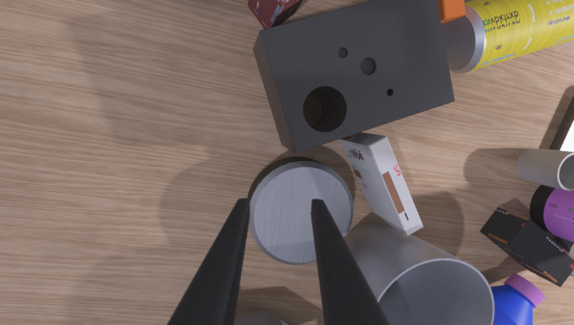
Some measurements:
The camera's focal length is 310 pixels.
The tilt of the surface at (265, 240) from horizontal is 2°.
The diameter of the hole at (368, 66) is 0.011 m.
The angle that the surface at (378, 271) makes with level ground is 86°.
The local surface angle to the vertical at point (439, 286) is 6°.
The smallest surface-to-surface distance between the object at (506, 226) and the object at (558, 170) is 0.037 m.
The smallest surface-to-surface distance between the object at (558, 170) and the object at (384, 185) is 0.141 m.
